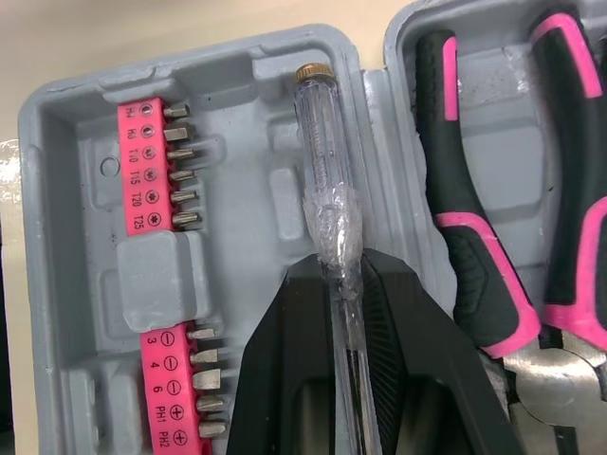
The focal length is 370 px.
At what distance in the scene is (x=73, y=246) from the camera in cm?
13.3

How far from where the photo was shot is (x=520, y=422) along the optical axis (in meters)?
0.107

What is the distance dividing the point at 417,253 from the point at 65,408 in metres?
0.125

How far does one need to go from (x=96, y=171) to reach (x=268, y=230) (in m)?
0.072

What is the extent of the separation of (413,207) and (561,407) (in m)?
0.071

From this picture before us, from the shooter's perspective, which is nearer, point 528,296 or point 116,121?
point 528,296

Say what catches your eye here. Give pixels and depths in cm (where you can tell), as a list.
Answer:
- bit strips (146, 167): 12.6 cm
- clear tester (322, 153)

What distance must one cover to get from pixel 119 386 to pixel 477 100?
0.153 metres

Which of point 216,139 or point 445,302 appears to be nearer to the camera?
point 445,302

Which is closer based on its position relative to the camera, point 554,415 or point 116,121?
point 554,415

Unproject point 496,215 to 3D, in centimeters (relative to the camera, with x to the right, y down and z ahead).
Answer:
(6.2, -0.3, 11.9)

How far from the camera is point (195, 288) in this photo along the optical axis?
0.401ft

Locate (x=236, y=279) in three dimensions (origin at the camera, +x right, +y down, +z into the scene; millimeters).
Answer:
(-23, 18, 126)

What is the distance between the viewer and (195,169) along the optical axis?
13.2 cm

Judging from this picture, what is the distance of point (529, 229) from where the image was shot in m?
0.117

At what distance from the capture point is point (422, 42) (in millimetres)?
120

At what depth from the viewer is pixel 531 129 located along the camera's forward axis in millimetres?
119

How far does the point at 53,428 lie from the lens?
12.0 cm
